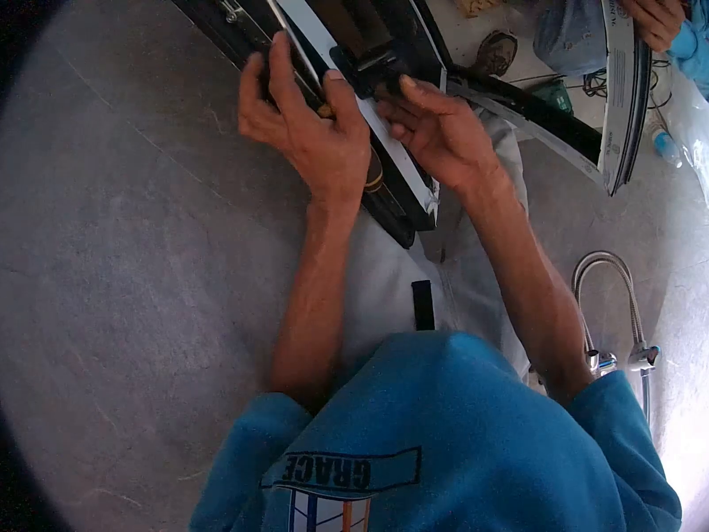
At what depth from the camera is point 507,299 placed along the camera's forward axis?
258 millimetres

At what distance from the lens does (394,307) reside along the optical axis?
0.34m

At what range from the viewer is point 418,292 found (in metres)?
0.35

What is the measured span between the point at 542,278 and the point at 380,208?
8.47 inches

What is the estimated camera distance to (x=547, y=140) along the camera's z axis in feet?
1.18

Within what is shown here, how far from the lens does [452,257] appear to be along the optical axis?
0.42 metres

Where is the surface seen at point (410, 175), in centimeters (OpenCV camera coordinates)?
(6.4, -10.6, 30.1)

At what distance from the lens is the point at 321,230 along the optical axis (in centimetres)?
23.3

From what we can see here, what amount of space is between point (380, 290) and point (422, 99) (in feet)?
0.74

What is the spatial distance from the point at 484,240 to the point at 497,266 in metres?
0.03

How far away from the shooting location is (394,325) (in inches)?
13.08

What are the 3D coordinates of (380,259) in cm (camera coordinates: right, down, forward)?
(3.4, -0.8, 35.1)

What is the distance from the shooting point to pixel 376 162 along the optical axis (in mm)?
252

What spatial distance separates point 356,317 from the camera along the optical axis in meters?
0.32

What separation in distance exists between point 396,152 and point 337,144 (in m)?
0.12

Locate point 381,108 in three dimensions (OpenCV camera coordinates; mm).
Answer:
(23, -159, 242)

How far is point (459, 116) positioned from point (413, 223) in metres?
0.18
